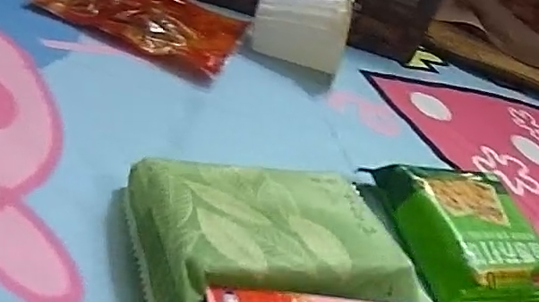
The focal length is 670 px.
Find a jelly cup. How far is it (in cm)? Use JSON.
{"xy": [301, 30], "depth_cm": 30.9}
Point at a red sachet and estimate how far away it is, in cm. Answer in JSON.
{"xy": [144, 17], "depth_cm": 28.4}
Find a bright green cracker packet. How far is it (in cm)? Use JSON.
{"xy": [484, 236], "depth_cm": 23.8}
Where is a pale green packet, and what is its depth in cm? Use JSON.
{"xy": [269, 236], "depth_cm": 17.2}
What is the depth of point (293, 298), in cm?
15.7
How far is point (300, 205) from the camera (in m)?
0.190
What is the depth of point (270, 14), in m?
0.310
